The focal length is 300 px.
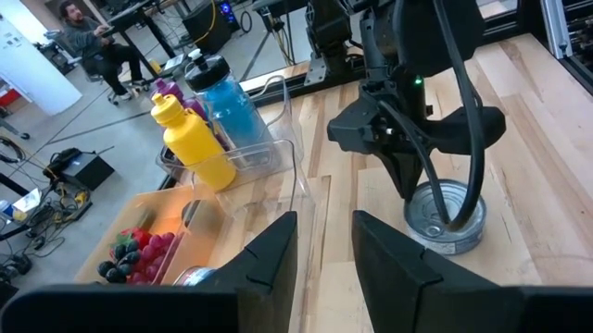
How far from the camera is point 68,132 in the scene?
4513 millimetres

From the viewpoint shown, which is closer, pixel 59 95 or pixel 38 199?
pixel 38 199

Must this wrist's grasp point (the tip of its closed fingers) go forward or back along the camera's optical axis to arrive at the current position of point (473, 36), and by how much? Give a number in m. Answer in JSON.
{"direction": "forward", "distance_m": 0.104}

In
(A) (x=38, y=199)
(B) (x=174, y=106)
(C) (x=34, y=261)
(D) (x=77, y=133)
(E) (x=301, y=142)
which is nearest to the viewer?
(B) (x=174, y=106)

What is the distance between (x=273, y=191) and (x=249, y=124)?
0.120 metres

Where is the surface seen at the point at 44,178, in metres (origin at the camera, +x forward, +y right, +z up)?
(3.193, -2.747, -0.099)

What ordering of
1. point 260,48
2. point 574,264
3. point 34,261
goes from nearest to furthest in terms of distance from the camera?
point 574,264 → point 34,261 → point 260,48

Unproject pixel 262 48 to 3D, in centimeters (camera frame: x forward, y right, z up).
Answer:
(401.8, -49.1, 161.8)

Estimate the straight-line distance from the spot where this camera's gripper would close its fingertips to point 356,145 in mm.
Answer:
198

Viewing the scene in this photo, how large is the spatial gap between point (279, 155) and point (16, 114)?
6.473 meters

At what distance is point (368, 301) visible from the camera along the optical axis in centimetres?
9.0

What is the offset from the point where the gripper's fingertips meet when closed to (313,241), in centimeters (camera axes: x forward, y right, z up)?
(30.0, 0.9, -8.1)

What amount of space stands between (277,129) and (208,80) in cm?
22.3

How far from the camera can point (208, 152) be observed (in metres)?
0.518

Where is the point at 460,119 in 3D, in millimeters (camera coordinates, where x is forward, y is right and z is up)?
(265, 144, 44)

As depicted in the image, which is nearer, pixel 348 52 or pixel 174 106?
pixel 174 106

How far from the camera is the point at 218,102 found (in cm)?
45.9

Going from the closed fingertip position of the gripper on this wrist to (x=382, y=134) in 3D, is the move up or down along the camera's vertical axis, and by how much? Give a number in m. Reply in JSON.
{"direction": "up", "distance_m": 0.051}

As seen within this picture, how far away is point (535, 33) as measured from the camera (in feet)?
1.758

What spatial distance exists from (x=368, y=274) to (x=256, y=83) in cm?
83.0

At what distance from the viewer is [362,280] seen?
0.094 meters

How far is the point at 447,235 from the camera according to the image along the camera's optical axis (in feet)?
1.025

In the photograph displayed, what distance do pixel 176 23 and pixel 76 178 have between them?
3.198 meters

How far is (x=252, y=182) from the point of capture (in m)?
0.554

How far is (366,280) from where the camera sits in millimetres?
91

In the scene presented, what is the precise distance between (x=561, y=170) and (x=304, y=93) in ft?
1.659

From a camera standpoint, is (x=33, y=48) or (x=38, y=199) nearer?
(x=38, y=199)
